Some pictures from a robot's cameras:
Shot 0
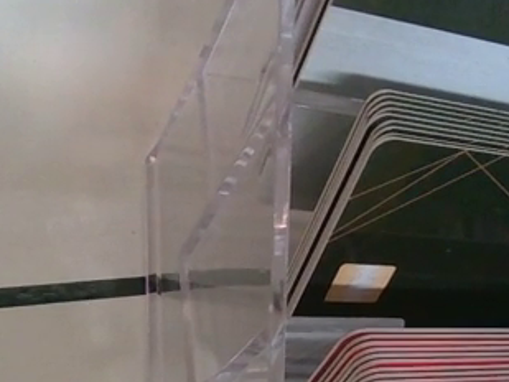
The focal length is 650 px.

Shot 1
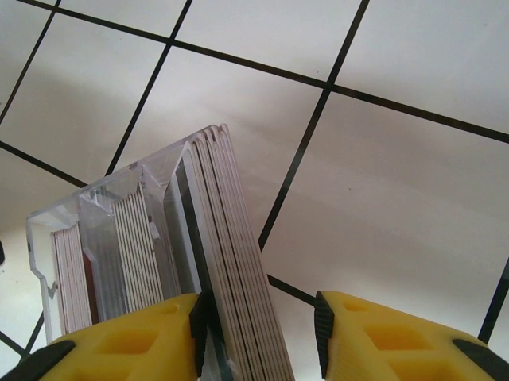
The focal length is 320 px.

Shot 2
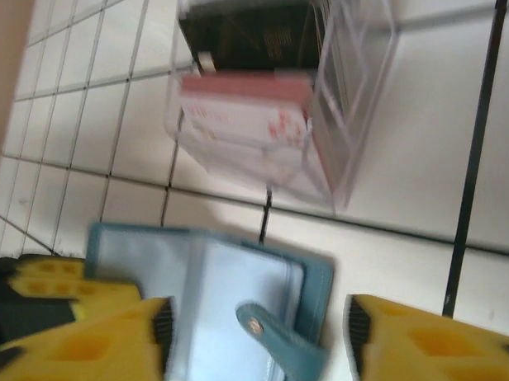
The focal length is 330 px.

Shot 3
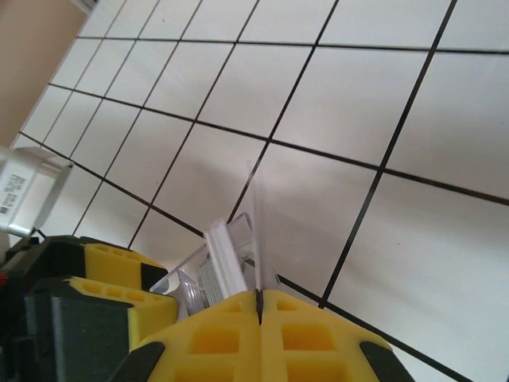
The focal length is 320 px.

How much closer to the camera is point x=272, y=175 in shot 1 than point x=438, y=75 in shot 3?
65 millimetres
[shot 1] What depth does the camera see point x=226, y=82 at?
173 millimetres
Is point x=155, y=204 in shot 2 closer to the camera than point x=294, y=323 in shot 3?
No
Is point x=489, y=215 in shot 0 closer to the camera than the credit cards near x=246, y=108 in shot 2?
Yes
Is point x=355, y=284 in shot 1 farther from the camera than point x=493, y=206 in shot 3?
No
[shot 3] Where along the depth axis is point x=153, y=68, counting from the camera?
410 millimetres
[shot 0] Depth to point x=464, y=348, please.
101 millimetres
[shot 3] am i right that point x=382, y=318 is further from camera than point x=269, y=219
No
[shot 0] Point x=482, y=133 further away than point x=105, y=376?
No
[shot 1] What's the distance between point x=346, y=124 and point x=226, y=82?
70 millimetres
